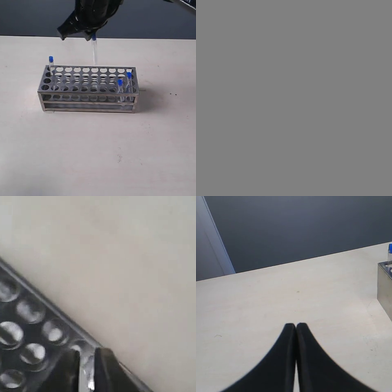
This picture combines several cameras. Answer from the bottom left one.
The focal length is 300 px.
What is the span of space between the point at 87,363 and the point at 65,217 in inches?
6.74

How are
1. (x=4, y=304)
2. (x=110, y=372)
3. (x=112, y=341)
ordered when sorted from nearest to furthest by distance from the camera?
(x=110, y=372) < (x=4, y=304) < (x=112, y=341)

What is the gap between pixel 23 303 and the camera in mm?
234

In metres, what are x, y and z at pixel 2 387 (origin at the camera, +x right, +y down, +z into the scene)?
(-0.071, 0.070, 0.224)

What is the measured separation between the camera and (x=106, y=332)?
334 millimetres

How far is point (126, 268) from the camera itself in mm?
345

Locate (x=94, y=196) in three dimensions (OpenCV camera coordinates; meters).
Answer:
(-0.004, -0.111, 0.342)

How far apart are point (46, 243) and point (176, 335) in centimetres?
18.1

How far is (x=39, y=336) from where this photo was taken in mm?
233

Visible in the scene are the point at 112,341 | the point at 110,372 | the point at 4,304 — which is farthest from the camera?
the point at 112,341

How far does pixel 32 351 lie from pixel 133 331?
5.56 inches

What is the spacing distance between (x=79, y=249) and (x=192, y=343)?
0.559 ft

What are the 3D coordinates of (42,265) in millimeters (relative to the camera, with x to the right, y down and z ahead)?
(-60, -31, 323)

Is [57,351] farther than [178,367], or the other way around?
[178,367]

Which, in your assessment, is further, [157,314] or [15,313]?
[157,314]

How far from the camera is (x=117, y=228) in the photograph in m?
0.35

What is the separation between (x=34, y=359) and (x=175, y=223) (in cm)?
23.6

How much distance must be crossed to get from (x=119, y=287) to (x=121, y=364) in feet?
0.28

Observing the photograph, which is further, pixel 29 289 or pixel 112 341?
pixel 112 341

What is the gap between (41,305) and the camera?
0.23 meters

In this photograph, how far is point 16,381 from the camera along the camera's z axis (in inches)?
9.01

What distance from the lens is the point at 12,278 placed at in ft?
0.75

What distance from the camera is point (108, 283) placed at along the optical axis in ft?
1.11
